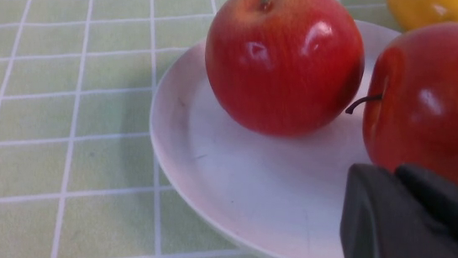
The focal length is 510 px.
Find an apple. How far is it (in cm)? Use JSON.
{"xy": [284, 46], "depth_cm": 22.7}
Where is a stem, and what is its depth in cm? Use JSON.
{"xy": [376, 97], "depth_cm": 22.9}
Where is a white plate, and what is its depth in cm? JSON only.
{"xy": [270, 192], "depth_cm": 25.5}
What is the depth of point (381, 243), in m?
0.079
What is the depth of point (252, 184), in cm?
25.9
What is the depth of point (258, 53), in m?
0.230
